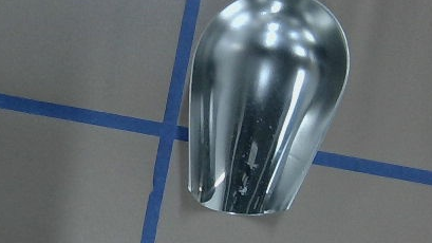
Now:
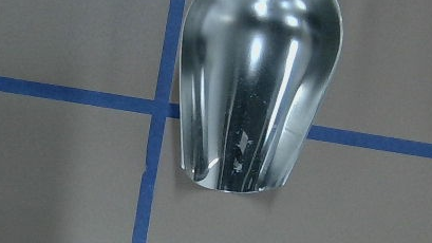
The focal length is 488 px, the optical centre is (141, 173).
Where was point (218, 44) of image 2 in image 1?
[227, 70]
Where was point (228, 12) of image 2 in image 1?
[238, 40]
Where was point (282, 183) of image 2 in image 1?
[286, 207]
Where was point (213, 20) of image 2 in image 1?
[223, 47]
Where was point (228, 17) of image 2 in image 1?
[238, 45]
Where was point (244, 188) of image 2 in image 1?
[249, 210]
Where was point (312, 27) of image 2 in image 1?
[319, 58]
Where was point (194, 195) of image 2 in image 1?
[200, 216]
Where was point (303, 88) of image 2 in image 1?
[309, 115]
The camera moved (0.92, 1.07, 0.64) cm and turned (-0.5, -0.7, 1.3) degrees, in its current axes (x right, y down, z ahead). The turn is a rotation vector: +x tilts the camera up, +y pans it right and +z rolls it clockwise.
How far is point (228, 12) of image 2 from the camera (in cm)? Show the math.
Match in image 1: (238, 40)
Lens distortion: small
Without the rotation = (238, 40) rotated by (0.5, 0.7, -1.3) degrees = (241, 33)
Disparity in y = 33 − 12 = 21 px
Pixels from centre = 33 − 173 = -140 px
Depth = (focal length × move down − pixels from centre × move ahead) / disparity = (488 × 1.07 − (-140) × 0.64) / 21 = (522.16 − (-89.6)) / 21 = 611.76 / 21 = 29.1 cm
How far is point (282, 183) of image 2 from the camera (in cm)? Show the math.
Match in image 1: (286, 207)
Lens distortion: small
Without the rotation = (286, 207) rotated by (0.5, 0.7, -1.3) degrees = (293, 199)
Disparity in y = 199 − 183 = 16 px
Pixels from centre = 199 − 173 = 26 px
Depth = (focal length × move down − pixels from centre × move ahead) / disparity = (488 × 1.07 − 26 × 0.64) / 16 = (522.16 − 16.64) / 16 = 505.52 / 16 = 31.6 cm
